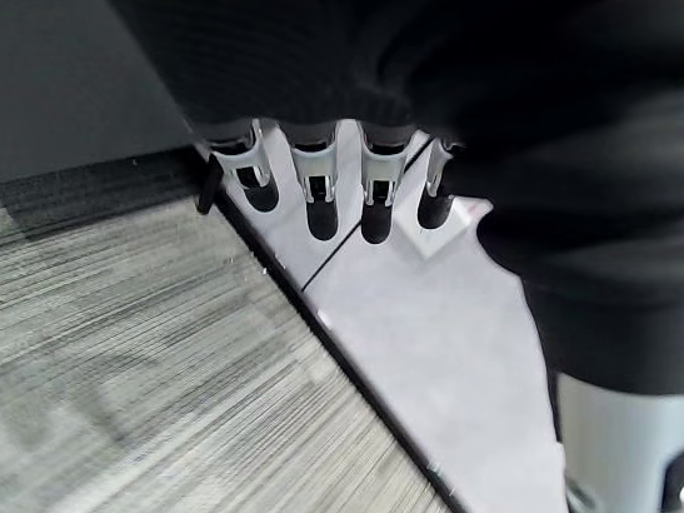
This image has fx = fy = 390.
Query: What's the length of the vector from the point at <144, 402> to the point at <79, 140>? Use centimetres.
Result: 36.8 cm
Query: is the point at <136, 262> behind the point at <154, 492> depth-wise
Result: yes
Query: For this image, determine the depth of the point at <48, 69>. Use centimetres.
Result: 30.5 cm
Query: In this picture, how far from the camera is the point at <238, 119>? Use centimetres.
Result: 9.5 cm
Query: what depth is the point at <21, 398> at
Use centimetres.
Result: 50.3 cm
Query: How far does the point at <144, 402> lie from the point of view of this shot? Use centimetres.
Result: 56.2 cm
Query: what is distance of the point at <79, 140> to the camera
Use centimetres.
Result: 37.3 cm
